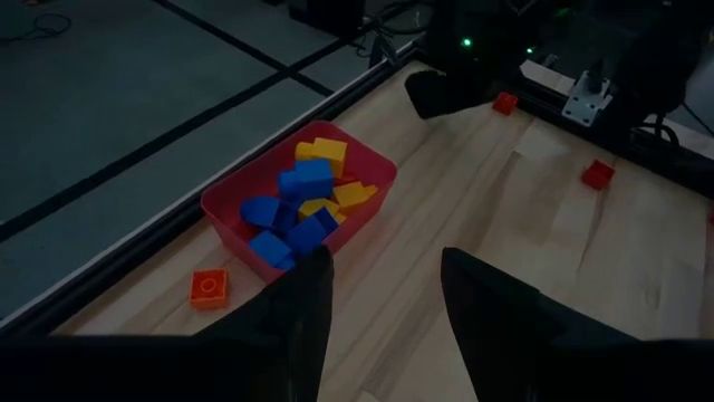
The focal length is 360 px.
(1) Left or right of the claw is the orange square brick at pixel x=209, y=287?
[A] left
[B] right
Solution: [A]
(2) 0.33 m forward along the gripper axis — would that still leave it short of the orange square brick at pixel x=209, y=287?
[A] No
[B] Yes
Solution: [A]
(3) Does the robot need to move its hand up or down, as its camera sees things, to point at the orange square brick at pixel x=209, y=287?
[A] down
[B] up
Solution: [A]
